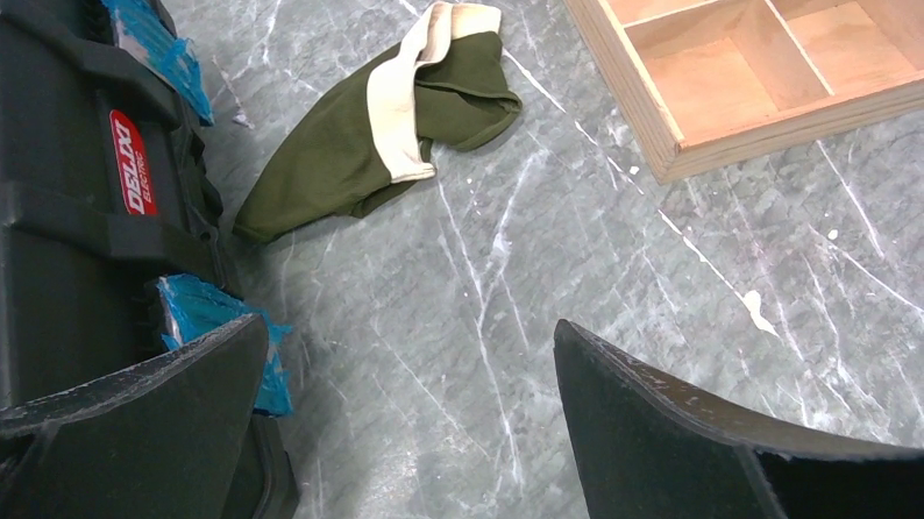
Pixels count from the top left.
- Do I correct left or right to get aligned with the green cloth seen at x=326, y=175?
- Left
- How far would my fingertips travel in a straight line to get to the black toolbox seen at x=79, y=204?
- 0.17 meters
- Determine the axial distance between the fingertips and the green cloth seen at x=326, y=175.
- 0.22 meters
